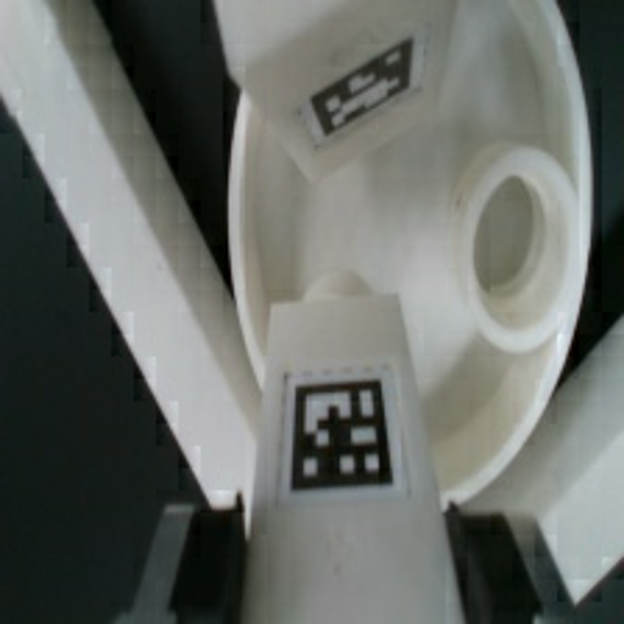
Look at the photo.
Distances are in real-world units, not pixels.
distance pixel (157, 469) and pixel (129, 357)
approx. 1.1 in
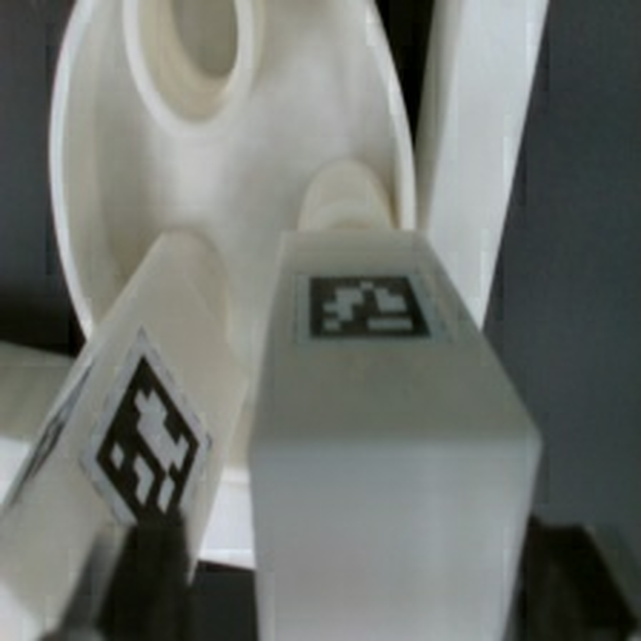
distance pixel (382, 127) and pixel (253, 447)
approx. 3.7 in
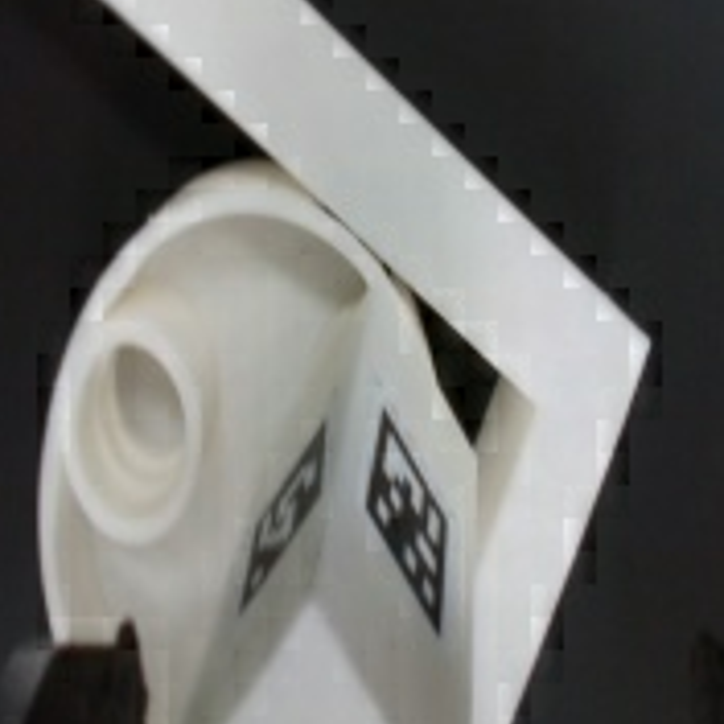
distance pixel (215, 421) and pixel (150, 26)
approx. 2.5 in
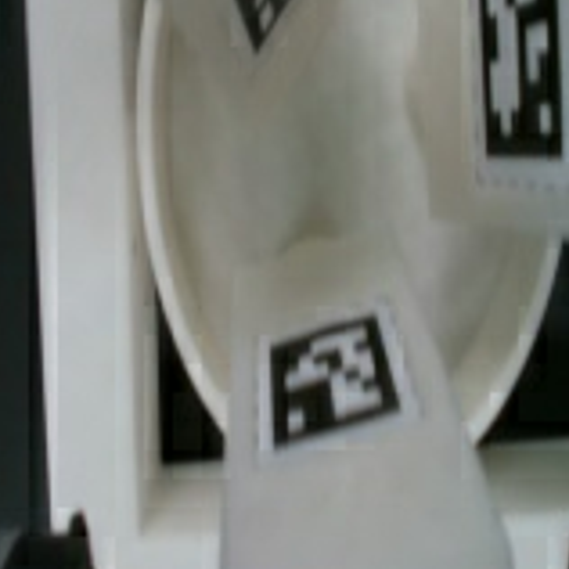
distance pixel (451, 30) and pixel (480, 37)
approx. 0.4 in
